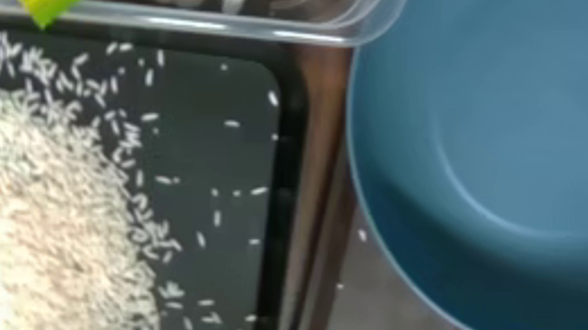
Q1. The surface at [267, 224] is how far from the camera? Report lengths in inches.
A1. Maybe 13.1 inches.

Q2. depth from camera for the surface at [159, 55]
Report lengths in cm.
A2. I'd say 32.0 centimeters.

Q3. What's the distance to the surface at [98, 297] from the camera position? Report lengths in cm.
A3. Approximately 33.3 centimeters.

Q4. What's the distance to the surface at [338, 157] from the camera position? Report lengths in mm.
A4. It's roughly 329 millimeters from the lens.

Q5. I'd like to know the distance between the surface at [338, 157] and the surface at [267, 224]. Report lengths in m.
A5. I'd say 0.044 meters.

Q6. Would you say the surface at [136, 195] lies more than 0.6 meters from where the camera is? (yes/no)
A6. No.

